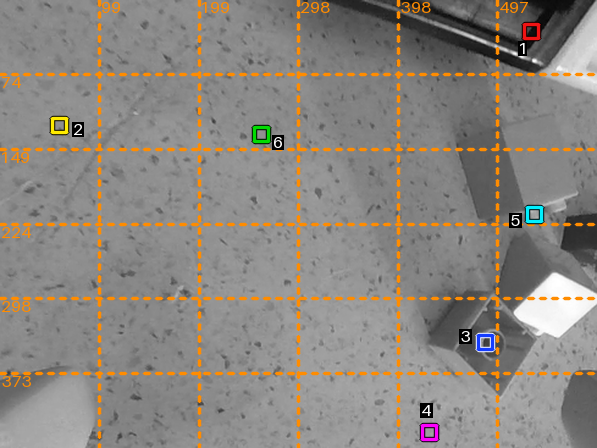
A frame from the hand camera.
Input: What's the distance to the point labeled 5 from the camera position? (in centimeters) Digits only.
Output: 20.0
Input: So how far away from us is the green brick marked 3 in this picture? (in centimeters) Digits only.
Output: 20.0
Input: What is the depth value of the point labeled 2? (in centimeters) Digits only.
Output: 17.5
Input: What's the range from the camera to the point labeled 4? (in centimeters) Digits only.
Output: 20.6
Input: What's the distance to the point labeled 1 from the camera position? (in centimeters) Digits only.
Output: 19.7
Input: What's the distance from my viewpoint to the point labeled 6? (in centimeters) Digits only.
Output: 19.7
